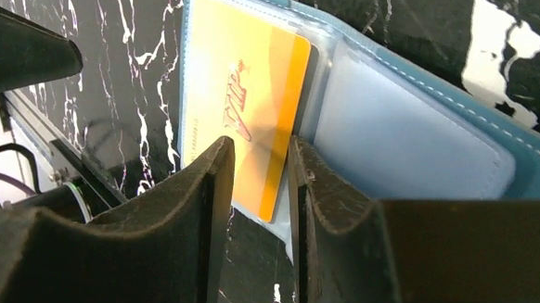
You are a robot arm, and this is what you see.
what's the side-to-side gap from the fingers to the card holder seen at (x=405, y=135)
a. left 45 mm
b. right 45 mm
b.
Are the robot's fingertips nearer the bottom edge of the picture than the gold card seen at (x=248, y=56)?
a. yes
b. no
a.
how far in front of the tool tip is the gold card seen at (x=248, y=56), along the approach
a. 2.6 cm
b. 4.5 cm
a.
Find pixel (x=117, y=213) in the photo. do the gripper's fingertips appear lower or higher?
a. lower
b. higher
b.
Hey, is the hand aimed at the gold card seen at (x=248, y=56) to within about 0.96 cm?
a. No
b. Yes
a.
